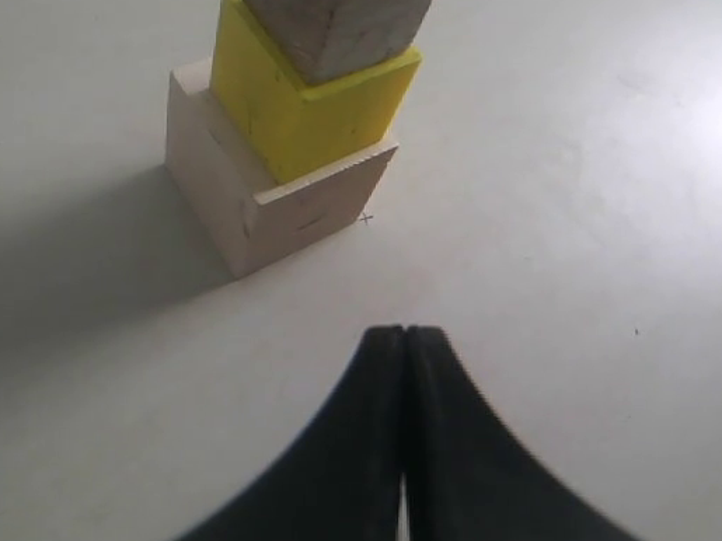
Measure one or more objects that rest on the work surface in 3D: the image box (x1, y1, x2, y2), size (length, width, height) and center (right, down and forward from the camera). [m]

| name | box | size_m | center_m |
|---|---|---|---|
| beige wooden block | [165, 60, 397, 278] | [0.105, 0.058, 0.084] | [-0.052, -0.037, 0.344] |

